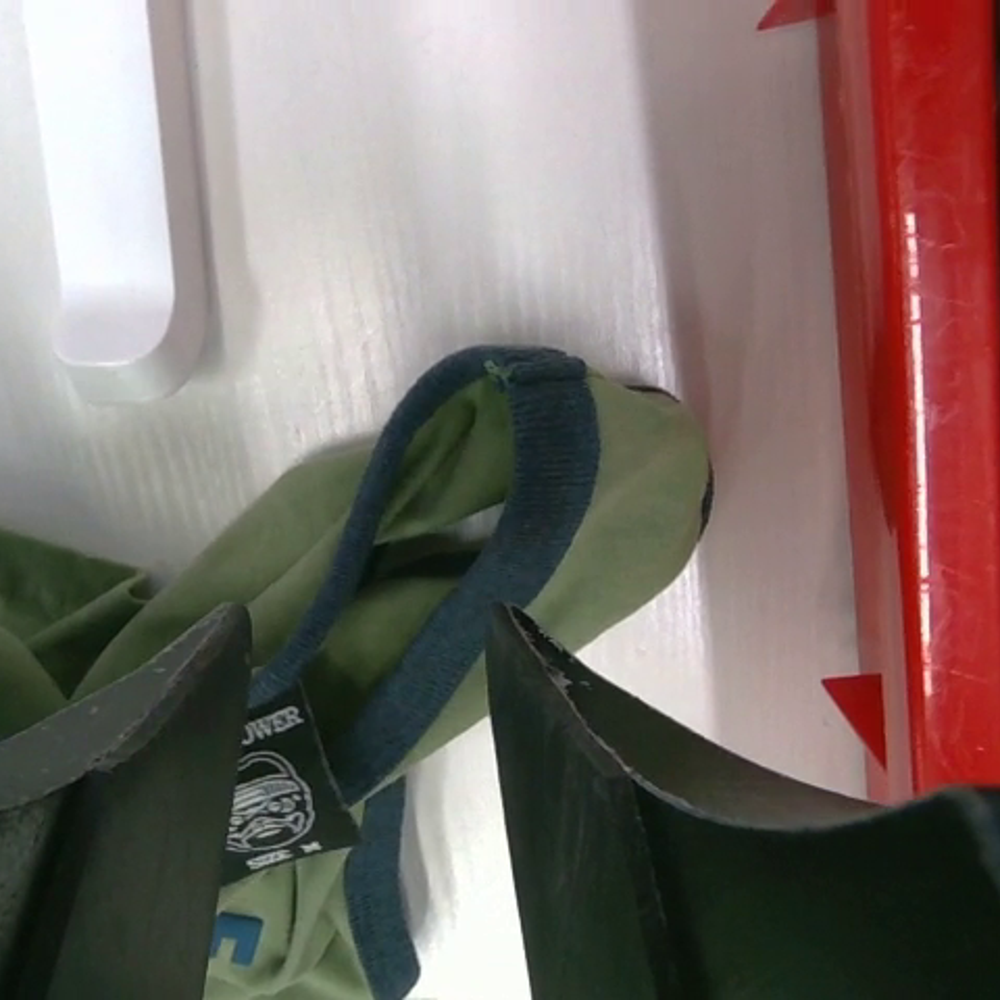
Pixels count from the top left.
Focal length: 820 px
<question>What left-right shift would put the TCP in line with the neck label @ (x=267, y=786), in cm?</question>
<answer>left by 2.2 centimetres</answer>
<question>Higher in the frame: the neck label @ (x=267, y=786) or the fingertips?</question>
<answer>the fingertips</answer>
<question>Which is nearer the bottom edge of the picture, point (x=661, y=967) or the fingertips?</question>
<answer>point (x=661, y=967)</answer>
